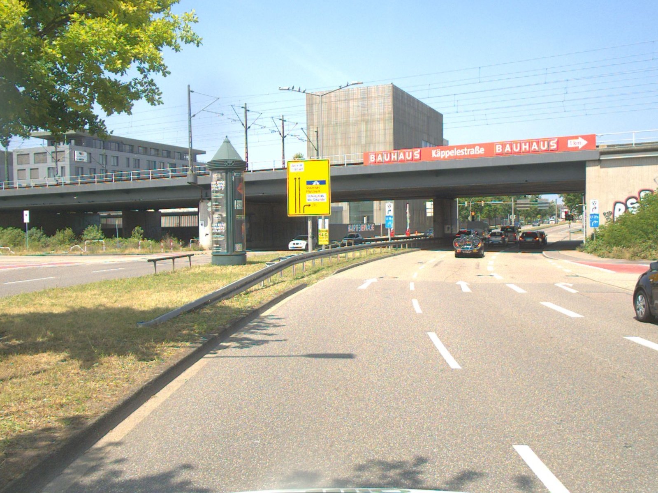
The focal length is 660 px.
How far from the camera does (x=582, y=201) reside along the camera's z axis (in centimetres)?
4567

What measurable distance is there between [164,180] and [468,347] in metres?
59.9

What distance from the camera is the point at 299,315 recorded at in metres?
13.0

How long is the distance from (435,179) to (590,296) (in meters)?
37.2

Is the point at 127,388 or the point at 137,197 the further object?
the point at 137,197

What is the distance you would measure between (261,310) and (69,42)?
7.11m

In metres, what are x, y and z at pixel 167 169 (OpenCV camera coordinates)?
(-16.12, -7.31, 65.92)

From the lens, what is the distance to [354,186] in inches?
2281

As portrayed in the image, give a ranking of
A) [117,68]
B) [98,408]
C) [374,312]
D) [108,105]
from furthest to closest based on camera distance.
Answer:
[374,312]
[108,105]
[117,68]
[98,408]

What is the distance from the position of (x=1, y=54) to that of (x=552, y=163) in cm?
4783

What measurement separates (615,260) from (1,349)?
1385 inches

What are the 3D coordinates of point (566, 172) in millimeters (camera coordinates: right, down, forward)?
(17572, -5199, 49152)

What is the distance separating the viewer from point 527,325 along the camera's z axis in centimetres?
1205

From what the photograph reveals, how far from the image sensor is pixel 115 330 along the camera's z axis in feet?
32.1

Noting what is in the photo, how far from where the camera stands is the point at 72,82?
7277 millimetres

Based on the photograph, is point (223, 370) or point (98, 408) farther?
point (223, 370)

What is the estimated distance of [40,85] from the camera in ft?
23.8

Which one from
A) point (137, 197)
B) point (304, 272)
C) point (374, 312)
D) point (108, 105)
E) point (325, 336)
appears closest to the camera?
point (108, 105)

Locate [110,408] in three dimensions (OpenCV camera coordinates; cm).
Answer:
(-175, 124, 530)

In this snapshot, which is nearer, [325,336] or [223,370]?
[223,370]

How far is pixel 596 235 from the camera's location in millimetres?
46354

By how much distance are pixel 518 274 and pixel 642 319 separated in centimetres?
1478

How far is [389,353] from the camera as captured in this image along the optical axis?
886 centimetres
